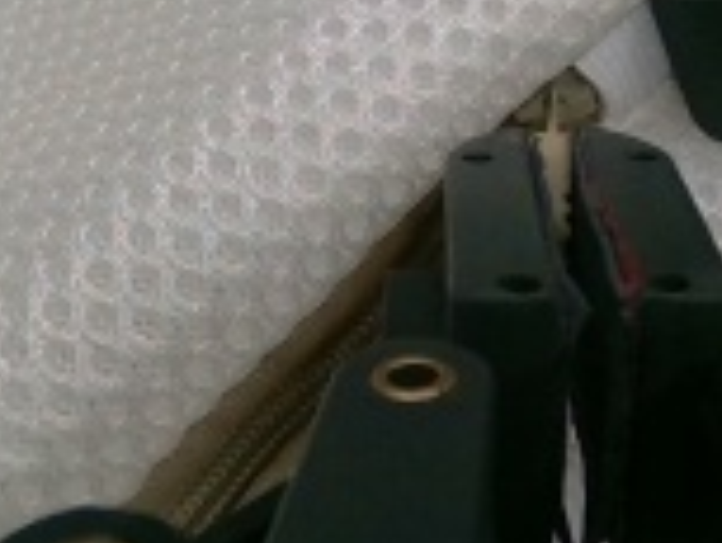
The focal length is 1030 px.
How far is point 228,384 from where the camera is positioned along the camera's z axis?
0.102 m

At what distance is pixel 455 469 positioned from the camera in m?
0.061

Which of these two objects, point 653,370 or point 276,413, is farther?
point 276,413

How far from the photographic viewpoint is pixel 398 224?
103mm

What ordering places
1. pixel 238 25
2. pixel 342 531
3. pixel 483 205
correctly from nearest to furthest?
1. pixel 342 531
2. pixel 483 205
3. pixel 238 25

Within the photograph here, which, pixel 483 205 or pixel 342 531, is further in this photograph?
pixel 483 205

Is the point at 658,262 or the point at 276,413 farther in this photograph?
the point at 276,413

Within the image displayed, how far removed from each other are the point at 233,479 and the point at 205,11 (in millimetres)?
54

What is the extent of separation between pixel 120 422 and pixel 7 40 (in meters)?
0.075

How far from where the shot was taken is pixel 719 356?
0.073 metres

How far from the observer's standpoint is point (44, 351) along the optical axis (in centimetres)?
9.8

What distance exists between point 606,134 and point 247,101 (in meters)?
0.035

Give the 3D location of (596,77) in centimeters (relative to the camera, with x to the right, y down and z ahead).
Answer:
(2.5, -2.0, 10.5)

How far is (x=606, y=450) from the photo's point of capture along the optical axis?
0.078 meters

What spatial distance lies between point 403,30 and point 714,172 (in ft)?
0.123

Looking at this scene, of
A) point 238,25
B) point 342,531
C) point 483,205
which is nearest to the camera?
point 342,531

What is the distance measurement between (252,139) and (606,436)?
0.145 ft

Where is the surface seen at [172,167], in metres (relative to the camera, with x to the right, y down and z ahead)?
(-0.018, -0.010, 0.100)

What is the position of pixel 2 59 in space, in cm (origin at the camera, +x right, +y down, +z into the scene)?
(-5.1, -3.0, 14.8)

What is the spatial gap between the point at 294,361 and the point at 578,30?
4.4cm

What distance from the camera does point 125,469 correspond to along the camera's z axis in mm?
101

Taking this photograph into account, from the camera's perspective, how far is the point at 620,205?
8.5cm

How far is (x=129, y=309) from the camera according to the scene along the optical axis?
0.320 feet
